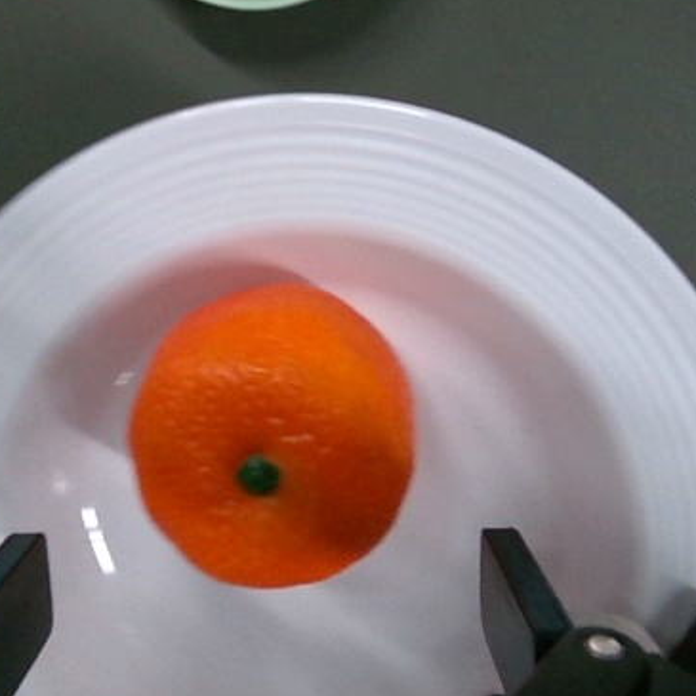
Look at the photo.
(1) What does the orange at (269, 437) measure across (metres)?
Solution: 0.068 m
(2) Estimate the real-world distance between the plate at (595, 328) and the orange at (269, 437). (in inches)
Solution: 3.4 in
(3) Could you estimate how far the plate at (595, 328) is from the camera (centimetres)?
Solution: 18.5 cm
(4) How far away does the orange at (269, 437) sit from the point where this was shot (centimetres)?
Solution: 16.3 cm
